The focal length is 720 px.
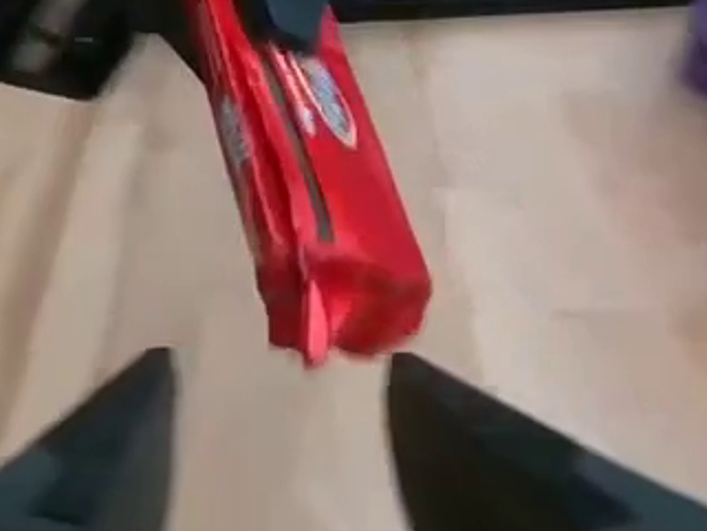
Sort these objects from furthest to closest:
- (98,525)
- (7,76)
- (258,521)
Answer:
1. (258,521)
2. (7,76)
3. (98,525)

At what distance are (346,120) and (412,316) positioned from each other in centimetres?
3.3

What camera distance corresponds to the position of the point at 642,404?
1.189 feet

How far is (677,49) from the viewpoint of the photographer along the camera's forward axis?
57.4 centimetres

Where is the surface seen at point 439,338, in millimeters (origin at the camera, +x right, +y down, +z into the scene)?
(42, 37, 381)

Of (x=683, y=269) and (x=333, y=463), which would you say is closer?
(x=333, y=463)

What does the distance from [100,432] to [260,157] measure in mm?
47

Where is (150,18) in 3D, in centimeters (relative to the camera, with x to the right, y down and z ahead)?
(-3.8, -4.6, 12.9)

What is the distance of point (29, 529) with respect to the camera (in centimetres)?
5.2

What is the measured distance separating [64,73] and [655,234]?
350 mm

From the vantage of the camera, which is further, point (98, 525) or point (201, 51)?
point (201, 51)

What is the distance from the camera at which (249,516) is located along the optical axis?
0.309m

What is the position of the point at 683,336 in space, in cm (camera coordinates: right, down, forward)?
(16.2, 3.5, 39.2)

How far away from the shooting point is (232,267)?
1.337 ft

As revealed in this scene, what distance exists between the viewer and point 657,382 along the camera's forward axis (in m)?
0.371

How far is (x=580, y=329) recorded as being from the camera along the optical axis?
390 mm

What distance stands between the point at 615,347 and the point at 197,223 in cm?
23.8

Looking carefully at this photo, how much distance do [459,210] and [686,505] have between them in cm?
38.2

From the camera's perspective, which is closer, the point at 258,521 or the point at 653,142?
the point at 258,521

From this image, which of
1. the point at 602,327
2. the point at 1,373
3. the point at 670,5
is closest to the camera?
the point at 1,373

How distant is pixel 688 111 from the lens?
1.710 ft

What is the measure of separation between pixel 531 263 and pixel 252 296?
0.157 metres

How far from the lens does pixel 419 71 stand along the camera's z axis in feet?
1.799
